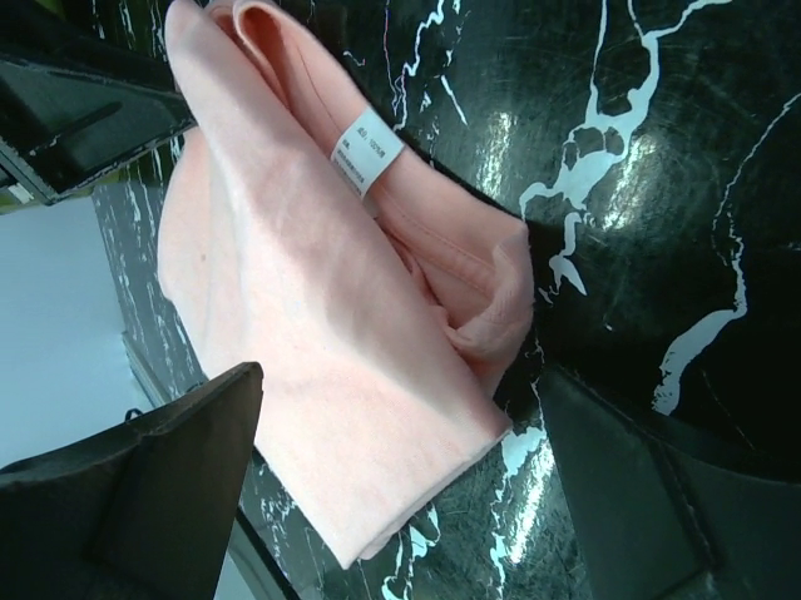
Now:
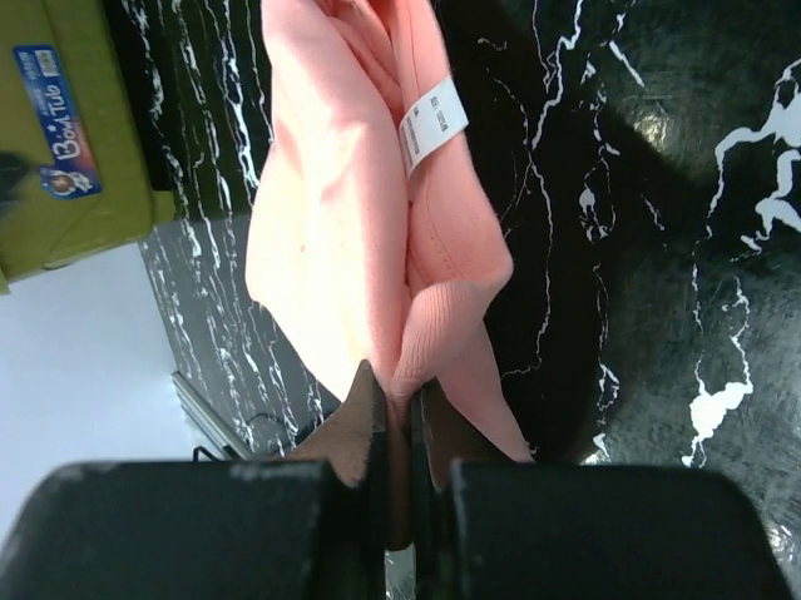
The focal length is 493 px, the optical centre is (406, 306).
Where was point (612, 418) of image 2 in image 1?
hidden
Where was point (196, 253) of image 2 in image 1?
[136, 218]
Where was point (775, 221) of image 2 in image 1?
[563, 278]
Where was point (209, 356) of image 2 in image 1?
[149, 321]
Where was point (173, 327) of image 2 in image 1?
[121, 287]
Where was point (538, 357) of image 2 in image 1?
hidden
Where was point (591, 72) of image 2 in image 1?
[427, 102]
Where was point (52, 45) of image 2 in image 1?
out of view
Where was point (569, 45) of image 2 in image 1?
[411, 72]
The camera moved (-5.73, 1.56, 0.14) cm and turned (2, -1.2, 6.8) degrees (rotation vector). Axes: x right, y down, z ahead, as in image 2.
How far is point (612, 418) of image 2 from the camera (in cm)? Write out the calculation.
Match in image 1: hidden, so can't triangulate
Depth ≈ 20.1 cm
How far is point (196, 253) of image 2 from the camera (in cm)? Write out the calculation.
Match in image 1: (136, 218)
Lens distortion: small
Without the rotation = (136, 218) rotated by (-2, 1.2, -6.8) degrees = (143, 268)
Parallax in x = 143 − 196 = -53 px
Pixels from centre = 143 − 406 = -263 px
Depth = (focal length × move right − pixels from centre × move ahead) ÷ parallax = (493 × (-5.73) − (-263) × 0.14) ÷ (-53) = (-2824.89 − (-36.82)) ÷ (-53) = -2788.07 ÷ (-53) = 52.6 cm
